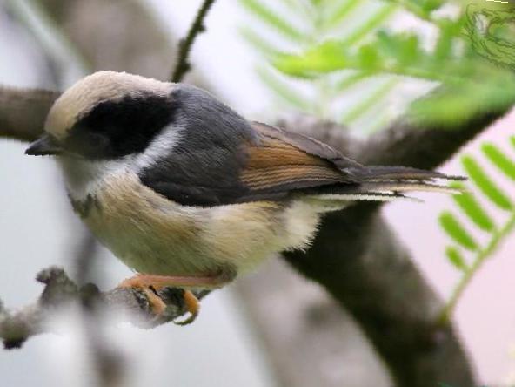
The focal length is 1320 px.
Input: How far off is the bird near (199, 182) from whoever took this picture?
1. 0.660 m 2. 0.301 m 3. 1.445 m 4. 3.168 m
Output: 2
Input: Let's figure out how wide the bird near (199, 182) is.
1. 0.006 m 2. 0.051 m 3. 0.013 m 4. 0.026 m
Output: 2
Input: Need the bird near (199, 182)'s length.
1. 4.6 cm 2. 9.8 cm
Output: 2
